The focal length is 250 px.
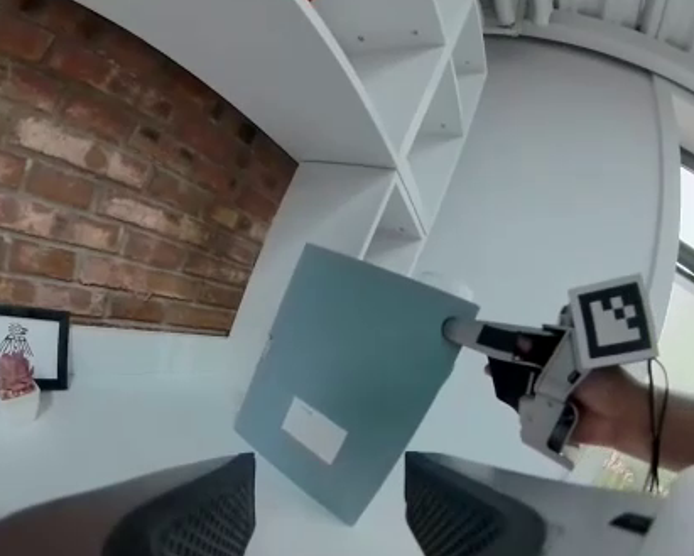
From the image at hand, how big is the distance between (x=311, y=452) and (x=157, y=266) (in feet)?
1.429

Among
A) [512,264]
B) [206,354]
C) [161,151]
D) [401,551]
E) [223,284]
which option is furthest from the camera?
[512,264]

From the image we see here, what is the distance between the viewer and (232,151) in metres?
0.491

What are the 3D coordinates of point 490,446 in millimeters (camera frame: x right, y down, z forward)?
(521, 570, 713)

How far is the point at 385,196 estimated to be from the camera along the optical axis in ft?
1.430

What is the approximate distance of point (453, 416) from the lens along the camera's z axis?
2.625ft

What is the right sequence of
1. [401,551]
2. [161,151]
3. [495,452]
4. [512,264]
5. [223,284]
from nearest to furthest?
1. [401,551]
2. [161,151]
3. [223,284]
4. [495,452]
5. [512,264]

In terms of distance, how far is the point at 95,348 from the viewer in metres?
0.289

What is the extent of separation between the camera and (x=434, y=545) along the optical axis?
54mm

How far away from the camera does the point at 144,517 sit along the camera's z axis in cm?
3.0

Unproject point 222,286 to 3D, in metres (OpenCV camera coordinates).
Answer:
(-0.295, 0.013, 0.568)

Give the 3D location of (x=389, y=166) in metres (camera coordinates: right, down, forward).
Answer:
(0.073, -0.195, 0.440)

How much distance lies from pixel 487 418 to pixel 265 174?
100.9cm

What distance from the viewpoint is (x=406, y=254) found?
68.0 cm

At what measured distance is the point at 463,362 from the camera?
2.767ft

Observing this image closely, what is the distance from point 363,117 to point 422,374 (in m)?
0.340

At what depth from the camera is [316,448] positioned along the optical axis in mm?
290

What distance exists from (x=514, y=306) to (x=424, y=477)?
96.4cm

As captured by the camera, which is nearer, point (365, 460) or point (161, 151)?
point (365, 460)

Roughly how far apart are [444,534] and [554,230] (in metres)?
1.118

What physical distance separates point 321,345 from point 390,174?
1.020ft

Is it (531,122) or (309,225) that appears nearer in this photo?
(309,225)

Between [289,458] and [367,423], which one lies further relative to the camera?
[289,458]
